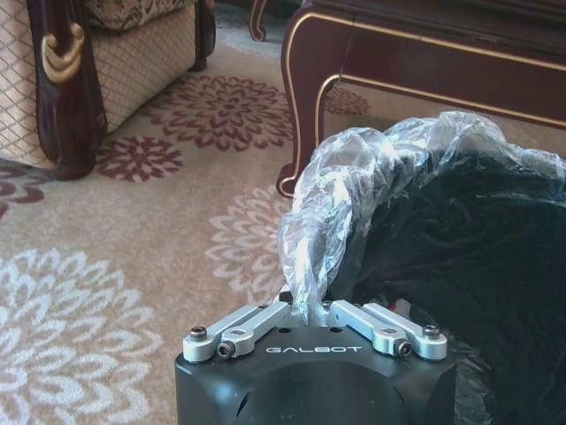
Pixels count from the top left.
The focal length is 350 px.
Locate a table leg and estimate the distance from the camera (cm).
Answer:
(296,106), 73.2 centimetres
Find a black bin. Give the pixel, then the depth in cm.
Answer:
(478,266), 25.5 centimetres
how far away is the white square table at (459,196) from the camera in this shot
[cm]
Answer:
The camera can't see the white square table from here.
